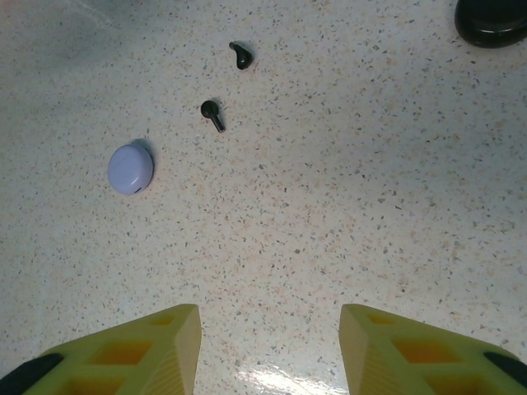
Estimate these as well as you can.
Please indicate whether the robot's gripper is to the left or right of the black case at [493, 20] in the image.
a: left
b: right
a
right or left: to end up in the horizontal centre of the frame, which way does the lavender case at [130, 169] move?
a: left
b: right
b
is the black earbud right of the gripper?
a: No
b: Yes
a
